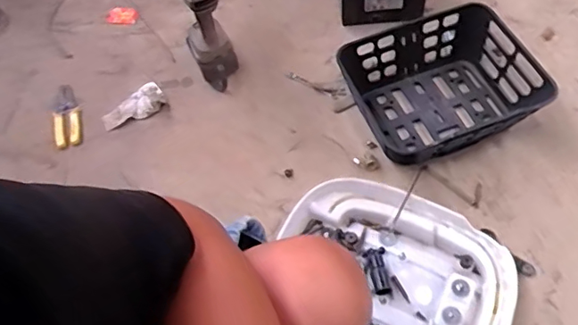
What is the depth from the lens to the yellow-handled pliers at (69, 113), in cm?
104.3
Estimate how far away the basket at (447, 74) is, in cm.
100.4
